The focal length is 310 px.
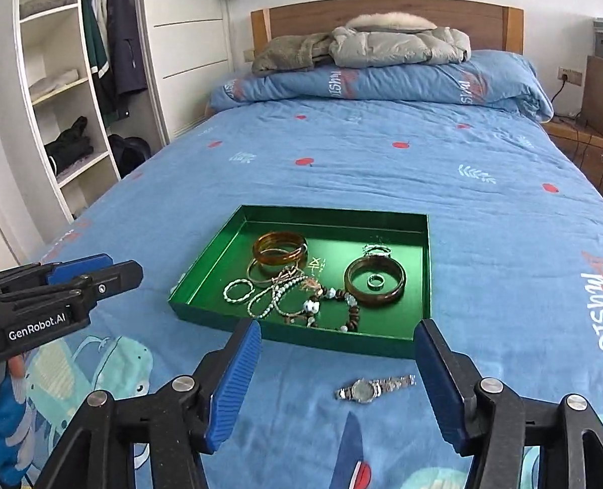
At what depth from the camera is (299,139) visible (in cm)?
84.0

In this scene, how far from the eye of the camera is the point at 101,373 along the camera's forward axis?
1.044 ft

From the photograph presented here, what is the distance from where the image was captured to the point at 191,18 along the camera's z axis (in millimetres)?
1348

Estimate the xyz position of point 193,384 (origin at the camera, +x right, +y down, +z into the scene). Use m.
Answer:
(-0.032, 0.040, 0.079)

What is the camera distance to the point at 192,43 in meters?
1.429

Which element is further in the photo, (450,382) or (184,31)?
(184,31)

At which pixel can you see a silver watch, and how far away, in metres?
(370, 388), 0.261 metres

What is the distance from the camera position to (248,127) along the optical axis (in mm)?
1018

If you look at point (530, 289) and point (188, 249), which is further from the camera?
point (188, 249)

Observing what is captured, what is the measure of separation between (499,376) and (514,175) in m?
0.512

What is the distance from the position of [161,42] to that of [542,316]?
1785 millimetres

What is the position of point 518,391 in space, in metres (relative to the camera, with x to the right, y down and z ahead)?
(0.205, 0.146, 0.221)

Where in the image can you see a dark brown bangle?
(375, 298)

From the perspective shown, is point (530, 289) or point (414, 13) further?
point (414, 13)

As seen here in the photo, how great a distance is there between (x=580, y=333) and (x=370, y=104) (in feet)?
3.600

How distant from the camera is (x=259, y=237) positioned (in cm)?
48.3

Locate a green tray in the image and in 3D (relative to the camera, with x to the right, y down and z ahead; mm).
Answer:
(309, 336), at (7, 92, 300)

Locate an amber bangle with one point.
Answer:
(279,257)

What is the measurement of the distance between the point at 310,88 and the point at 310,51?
0.172 metres

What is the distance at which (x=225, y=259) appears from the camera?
0.450m

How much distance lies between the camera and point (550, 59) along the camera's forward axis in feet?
3.476
